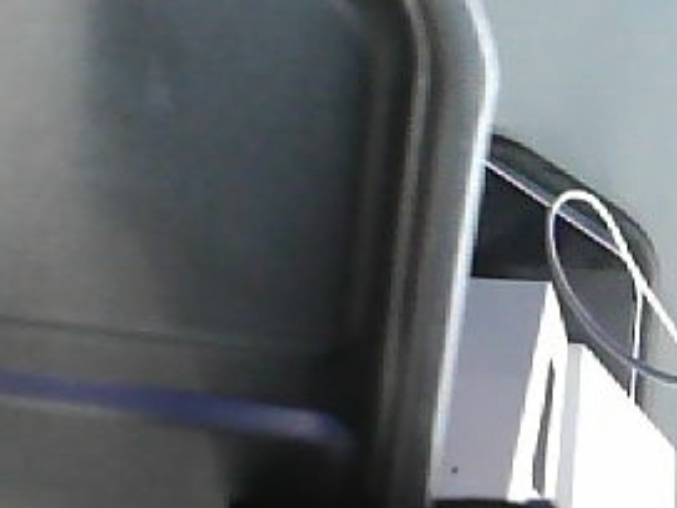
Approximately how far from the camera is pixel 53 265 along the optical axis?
0.112 metres

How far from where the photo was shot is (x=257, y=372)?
0.113 meters

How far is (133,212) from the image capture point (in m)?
0.109

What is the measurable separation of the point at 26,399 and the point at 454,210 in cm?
4.4

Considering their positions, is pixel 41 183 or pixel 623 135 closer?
pixel 41 183

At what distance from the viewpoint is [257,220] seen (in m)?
0.109

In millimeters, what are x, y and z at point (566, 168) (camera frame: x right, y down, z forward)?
(234, -88, 1256)

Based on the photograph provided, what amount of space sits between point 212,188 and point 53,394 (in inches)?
1.03

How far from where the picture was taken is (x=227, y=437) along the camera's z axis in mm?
115

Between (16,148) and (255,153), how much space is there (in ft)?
0.069

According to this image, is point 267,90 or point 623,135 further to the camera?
point 623,135

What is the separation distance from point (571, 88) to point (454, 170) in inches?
38.94

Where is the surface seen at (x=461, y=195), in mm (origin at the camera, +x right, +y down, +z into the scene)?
(11, -5, 114)

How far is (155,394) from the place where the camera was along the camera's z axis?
0.115m

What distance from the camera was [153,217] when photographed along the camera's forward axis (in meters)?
0.109

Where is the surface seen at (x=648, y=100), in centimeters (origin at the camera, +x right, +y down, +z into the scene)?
(25.8, -12.8, 101.7)

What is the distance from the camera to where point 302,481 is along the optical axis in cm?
11.5

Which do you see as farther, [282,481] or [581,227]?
[581,227]

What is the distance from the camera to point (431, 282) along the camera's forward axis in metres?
0.115

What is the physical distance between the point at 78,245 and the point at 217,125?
17mm
